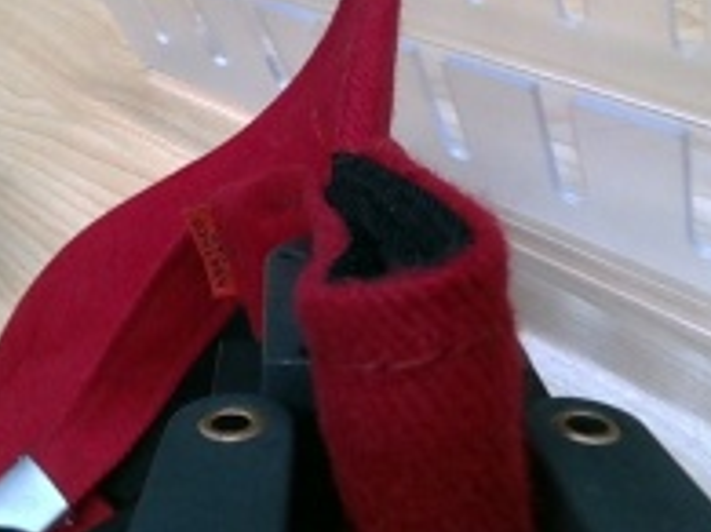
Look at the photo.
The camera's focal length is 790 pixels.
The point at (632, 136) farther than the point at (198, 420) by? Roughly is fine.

around 0.11 meters

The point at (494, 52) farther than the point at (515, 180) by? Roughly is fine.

around 0.06 meters

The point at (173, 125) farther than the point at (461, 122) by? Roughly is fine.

around 0.11 meters

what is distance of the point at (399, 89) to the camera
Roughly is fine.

around 0.24 meters

